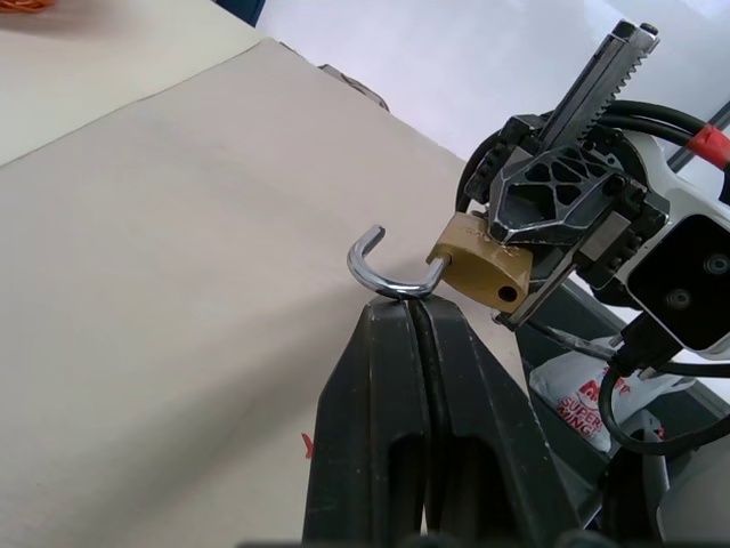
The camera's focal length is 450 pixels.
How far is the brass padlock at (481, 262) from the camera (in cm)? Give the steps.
Real size: about 2.5 cm
Edges: (440, 235), (527, 293)
Size in the image = sqrt((527 - 440)^2 + (293 - 235)^2) = 105 px
Depth = focal length * real size / size in the image = 450 * 2.5 / 105 = 10.7 cm
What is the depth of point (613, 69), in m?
0.139
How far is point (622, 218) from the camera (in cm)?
14.8
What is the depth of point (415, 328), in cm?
7.9
